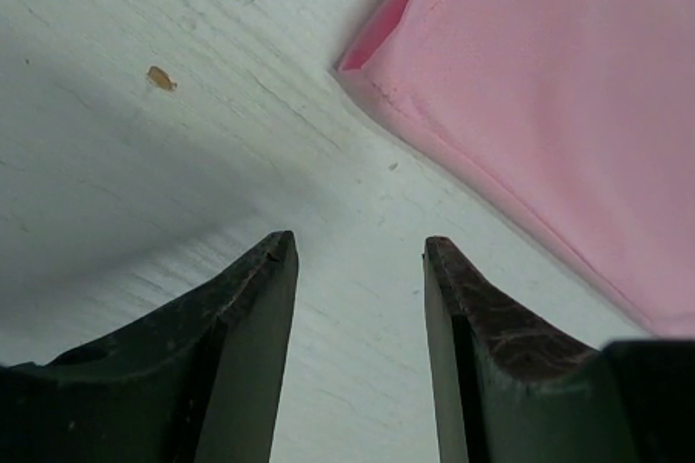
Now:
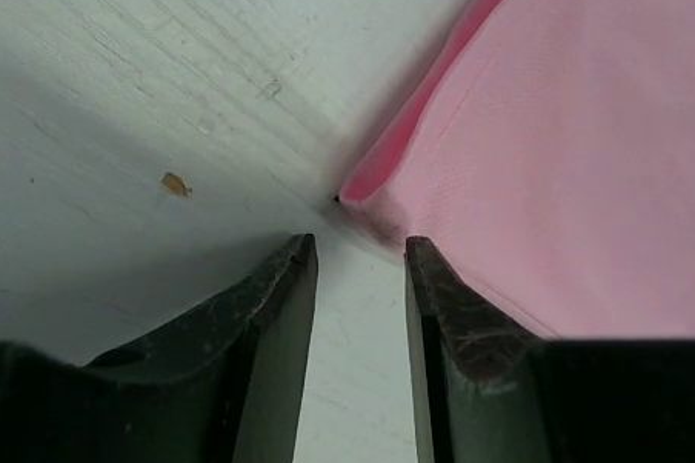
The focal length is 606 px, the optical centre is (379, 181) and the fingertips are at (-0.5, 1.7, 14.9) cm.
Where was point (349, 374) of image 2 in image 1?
[339, 287]
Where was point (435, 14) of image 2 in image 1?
out of view
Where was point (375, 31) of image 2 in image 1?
out of view
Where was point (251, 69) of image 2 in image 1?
out of view
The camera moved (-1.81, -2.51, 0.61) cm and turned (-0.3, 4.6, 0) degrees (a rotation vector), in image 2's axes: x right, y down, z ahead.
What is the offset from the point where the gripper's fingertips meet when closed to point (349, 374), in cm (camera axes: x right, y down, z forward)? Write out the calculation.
Same point in image 1: (339, 287)
Lens distortion: small
Without the rotation = (339, 287) rotated by (0.3, -4.6, 0) degrees = (290, 285)
Shift in y = 285 - 374 = -89 px
Pixels from centre = 285 - 181 = 104 px
Depth = (focal length · move down - pixels from centre · move ahead) / shift = (606 · (-2.51) - 104 · 0.61) / (-89) = (-1521.06 - 63.44) / (-89) = -1584.5 / (-89) = 17.8 cm
Right of the camera = (x - centre x) · depth / focal length = (349 - 379) · 17.8 / 606 = -0.9 cm
Down from the camera = (y - centre y) · depth / focal length = (374 - 181) · 17.8 / 606 = 5.7 cm
From the fingertips = (right, down, depth) - fingertips = (-0.9, 5.7, 17.8) - (-0.5, 1.7, 14.9) = (-0.4, 4.0, 2.9) cm
Between the fingers? no
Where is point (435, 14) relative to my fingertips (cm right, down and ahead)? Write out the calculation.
Same point in image 1: out of view, so can't triangulate
Depth by eye ≈ 15.5 cm
Right of the camera = (x - centre x) · depth / focal length = (435 - 379) · 15.5 / 606 = 1.4 cm
Down from the camera = (y - centre y) · depth / focal length = (14 - 181) · 15.5 / 606 = -4.3 cm
From the fingertips = (right, down, depth) - fingertips = (1.4, -4.3, 15.5) - (-0.5, 1.7, 14.9) = (1.9, -6.0, 0.6) cm
Between the fingers? no
